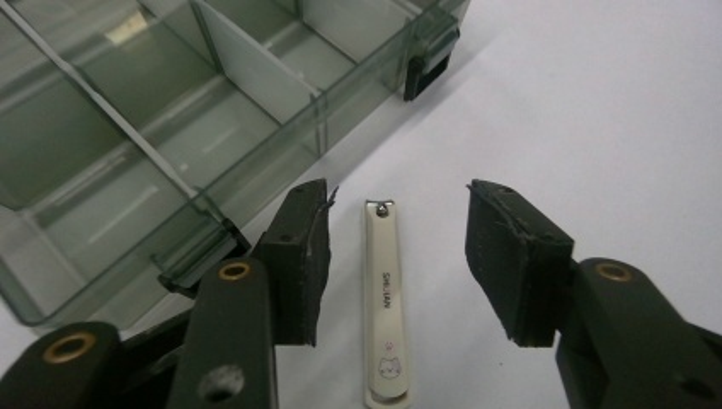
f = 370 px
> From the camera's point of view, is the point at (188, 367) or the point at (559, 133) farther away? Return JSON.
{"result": "point at (559, 133)"}
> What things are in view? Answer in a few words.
A nail clipper, a clear divided box and gripper jaws.
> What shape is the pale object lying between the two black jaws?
It is long and narrow, with a rounded end on its lever.
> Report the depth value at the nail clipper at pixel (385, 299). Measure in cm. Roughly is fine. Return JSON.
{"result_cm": 12}
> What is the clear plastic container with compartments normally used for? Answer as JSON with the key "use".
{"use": "storing and sorting small items"}
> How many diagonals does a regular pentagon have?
A regular pentagon has five diagonals.
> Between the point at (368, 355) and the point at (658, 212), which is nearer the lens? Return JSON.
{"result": "point at (368, 355)"}
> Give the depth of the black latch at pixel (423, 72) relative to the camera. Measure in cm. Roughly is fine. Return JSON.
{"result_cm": 15}
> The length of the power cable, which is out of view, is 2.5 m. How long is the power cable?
The power cable is 2.5 m long.
